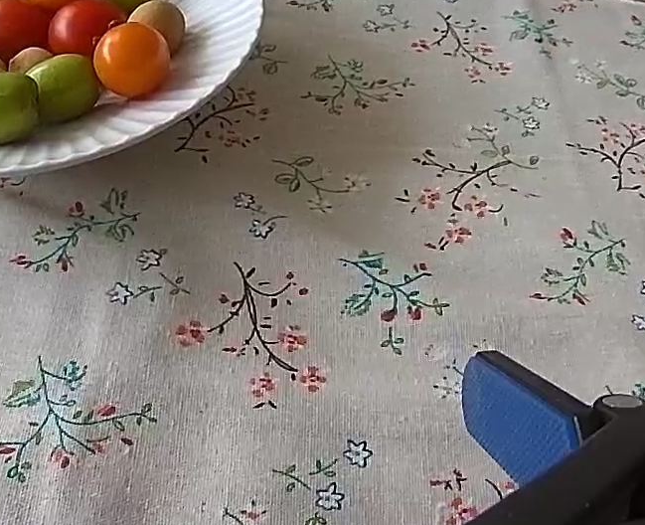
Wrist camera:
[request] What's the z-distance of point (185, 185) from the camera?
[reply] 28.9 cm
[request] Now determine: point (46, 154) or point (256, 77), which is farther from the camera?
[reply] point (256, 77)
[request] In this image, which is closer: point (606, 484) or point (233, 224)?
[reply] point (606, 484)
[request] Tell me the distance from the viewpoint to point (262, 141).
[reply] 31.3 cm
